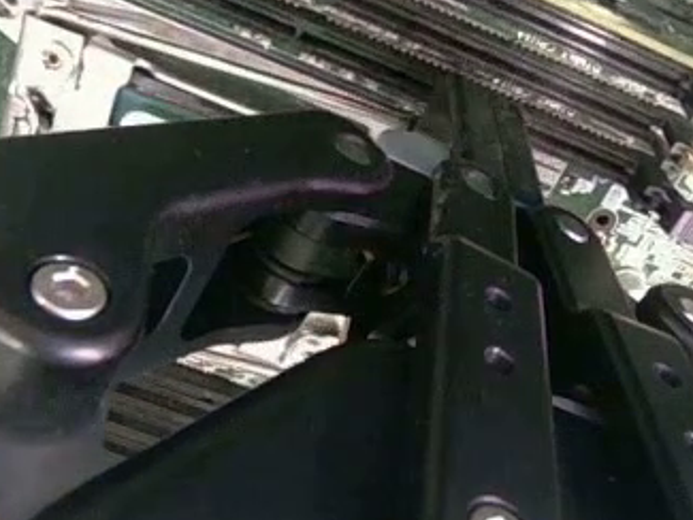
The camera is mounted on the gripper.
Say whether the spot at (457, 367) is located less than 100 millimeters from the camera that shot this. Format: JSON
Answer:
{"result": true}
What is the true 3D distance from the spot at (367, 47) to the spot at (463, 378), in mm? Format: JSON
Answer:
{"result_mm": 95}
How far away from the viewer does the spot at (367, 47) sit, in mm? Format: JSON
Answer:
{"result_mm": 158}
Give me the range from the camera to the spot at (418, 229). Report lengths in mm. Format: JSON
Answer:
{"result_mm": 114}
